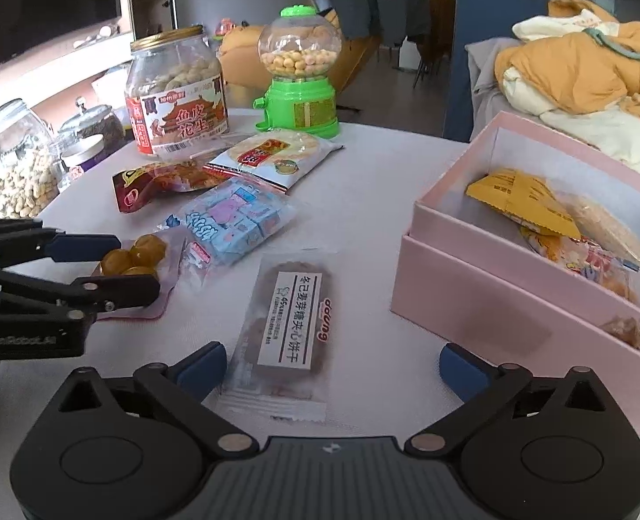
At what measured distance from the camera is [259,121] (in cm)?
38.2

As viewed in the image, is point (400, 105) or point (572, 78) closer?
point (572, 78)

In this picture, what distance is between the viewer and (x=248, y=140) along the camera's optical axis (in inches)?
11.40

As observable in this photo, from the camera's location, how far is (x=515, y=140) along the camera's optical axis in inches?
9.16

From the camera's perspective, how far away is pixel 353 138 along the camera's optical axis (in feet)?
1.09

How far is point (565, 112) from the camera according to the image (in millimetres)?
585

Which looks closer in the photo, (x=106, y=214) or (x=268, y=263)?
(x=268, y=263)

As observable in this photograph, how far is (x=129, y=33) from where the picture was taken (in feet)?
4.88

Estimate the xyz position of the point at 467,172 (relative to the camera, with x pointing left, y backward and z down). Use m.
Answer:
(-0.090, -0.183, -0.055)

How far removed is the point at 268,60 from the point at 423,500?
1.152 ft

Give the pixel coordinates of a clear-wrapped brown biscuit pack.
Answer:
(290, 324)

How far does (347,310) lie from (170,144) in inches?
10.72

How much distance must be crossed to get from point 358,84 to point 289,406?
282.5 cm

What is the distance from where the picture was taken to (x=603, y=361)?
93 millimetres

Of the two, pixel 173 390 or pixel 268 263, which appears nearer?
pixel 173 390

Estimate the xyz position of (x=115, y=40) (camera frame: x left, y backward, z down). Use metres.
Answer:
(1.312, -1.423, -1.400)

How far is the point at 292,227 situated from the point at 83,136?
21.53 inches

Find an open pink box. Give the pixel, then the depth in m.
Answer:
[480,280], 0.119 m

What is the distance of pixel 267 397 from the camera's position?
0.14 m
